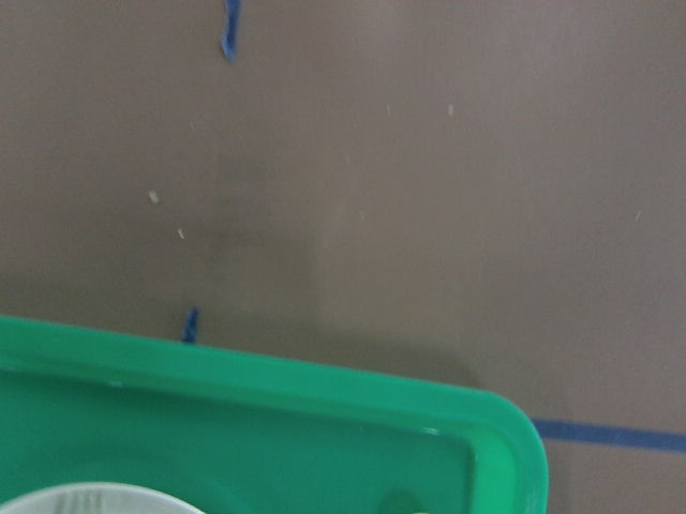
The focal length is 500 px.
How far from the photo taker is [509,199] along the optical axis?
27.6 cm

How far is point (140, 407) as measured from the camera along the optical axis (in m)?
0.24

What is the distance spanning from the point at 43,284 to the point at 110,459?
0.09m

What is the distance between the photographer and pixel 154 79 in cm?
26.7

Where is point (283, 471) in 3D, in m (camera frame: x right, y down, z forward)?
(-0.029, 0.103, 0.242)

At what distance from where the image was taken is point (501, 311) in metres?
0.27

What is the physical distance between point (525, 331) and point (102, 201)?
0.23 meters

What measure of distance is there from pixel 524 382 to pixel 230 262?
0.17 metres

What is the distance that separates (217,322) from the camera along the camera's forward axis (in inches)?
9.93

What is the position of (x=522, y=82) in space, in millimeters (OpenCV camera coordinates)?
(103, -102, 287)

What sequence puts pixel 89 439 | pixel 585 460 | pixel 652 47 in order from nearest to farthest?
pixel 89 439, pixel 585 460, pixel 652 47

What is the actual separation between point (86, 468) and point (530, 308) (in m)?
0.23

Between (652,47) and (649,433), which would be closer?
(649,433)

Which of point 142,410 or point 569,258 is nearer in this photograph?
point 142,410

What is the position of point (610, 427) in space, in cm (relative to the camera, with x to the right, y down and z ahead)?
(14.0, 8.8, 26.2)

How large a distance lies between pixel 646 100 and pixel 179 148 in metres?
0.27

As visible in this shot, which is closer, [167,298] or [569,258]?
[167,298]

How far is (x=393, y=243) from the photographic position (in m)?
0.27

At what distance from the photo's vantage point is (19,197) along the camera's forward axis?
0.25 m

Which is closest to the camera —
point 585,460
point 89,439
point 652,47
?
point 89,439

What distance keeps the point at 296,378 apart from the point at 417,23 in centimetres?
20.9

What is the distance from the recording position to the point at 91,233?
0.831 ft

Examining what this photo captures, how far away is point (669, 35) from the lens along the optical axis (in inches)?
11.79
